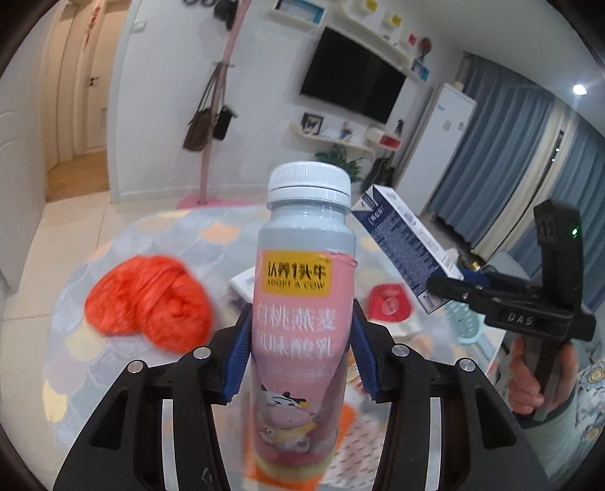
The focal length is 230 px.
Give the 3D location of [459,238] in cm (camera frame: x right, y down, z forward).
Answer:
(205.5, -15.7, 255.7)

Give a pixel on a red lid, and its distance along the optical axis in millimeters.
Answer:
[390, 302], 274 millimeters

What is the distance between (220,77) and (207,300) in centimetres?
131.4

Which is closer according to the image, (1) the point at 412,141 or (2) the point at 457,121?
(2) the point at 457,121

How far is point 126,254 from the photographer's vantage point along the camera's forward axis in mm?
238

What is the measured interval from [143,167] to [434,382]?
1794mm

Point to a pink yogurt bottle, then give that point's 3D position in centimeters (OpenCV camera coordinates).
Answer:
[303, 302], at (0.0, 2.0, 8.7)

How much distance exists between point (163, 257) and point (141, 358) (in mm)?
107

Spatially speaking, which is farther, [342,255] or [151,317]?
[151,317]

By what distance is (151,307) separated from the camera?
0.17m

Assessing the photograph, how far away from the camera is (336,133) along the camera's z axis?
1919 millimetres

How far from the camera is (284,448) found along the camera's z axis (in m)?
0.09

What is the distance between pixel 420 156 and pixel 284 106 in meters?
1.64

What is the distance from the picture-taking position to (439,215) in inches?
105.30

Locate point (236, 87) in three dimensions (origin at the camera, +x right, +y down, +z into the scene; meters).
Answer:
(-0.449, -1.099, 1.242)

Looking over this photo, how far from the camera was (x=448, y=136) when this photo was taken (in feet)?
6.57

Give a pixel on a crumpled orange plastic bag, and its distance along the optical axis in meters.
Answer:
[151, 302], 0.167 meters

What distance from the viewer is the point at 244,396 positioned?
178mm

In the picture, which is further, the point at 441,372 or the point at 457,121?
the point at 457,121

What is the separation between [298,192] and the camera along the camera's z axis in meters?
0.09

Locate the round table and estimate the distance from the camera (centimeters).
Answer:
[125, 242], 24.9 centimeters
